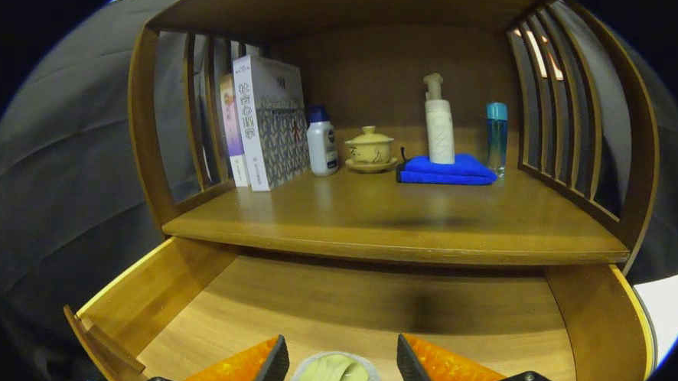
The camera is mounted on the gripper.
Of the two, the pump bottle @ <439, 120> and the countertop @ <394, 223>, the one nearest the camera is the countertop.
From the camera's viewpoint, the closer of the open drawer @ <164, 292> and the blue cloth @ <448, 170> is the open drawer.
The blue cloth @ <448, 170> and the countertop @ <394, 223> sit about 6.8 inches from each other.
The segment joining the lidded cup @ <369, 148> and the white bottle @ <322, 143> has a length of 3.0 inches.
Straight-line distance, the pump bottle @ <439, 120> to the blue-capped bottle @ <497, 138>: 4.1 inches.
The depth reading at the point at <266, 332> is 8.7 inches.
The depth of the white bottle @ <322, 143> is 16.0 inches.
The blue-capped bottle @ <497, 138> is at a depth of 14.2 inches.
